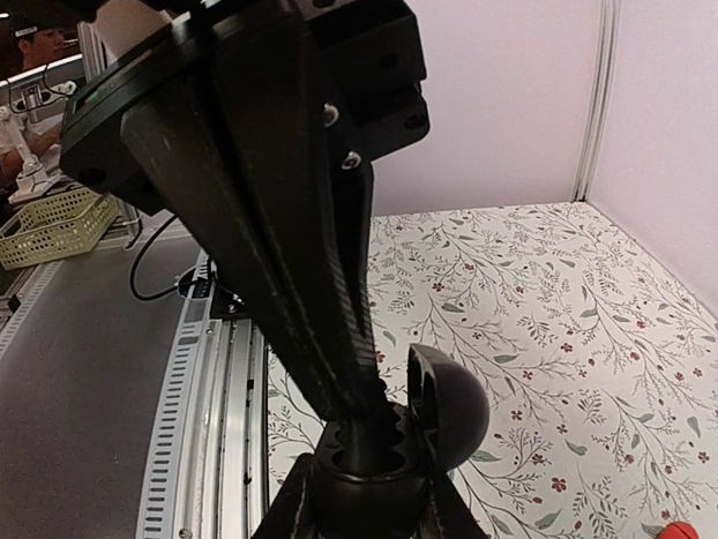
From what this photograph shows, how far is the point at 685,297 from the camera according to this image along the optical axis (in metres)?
0.519

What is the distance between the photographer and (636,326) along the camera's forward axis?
1.568ft

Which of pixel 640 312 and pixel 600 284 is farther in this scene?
pixel 600 284

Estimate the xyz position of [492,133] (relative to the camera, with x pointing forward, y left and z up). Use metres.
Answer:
(0.752, -0.276, 0.282)

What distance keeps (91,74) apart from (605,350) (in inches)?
36.61

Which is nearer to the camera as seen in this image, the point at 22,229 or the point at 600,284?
the point at 600,284

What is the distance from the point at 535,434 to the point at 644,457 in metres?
0.135

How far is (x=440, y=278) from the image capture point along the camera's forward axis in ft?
1.933

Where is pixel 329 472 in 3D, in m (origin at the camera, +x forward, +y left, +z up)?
(0.068, 0.006, -0.039)

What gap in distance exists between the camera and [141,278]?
610 mm

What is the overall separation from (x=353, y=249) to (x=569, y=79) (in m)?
0.853

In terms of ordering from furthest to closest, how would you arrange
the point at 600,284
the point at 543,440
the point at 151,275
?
1. the point at 151,275
2. the point at 600,284
3. the point at 543,440

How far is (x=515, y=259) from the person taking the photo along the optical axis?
626 millimetres

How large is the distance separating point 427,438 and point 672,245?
0.782 metres

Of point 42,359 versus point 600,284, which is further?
point 600,284

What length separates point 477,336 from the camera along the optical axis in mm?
487

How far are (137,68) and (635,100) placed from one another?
87.5 cm

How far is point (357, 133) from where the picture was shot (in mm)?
106

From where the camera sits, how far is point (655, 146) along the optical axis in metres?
0.593

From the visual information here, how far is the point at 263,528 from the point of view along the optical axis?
0.200ft

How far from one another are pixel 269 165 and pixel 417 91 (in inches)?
2.54

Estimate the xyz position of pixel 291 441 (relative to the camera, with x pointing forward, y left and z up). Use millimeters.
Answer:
(374, 69, -176)

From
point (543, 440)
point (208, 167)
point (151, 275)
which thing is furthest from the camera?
point (151, 275)
